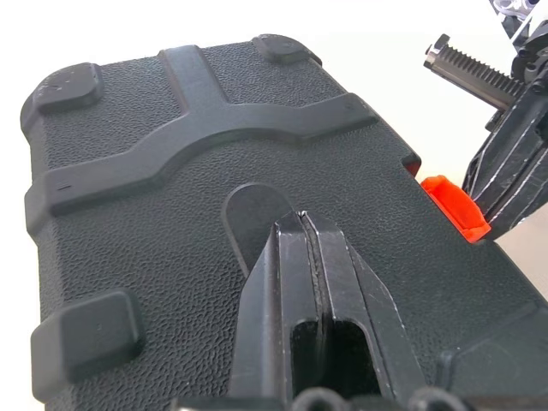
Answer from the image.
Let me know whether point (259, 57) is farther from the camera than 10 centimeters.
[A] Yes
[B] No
[A] Yes
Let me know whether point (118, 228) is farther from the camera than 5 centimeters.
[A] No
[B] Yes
[B] Yes
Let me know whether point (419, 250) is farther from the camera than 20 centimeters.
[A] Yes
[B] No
[B] No
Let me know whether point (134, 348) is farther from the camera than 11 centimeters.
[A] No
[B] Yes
[A] No
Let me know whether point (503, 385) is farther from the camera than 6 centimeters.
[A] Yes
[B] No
[A] Yes
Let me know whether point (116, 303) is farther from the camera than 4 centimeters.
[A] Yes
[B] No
[A] Yes
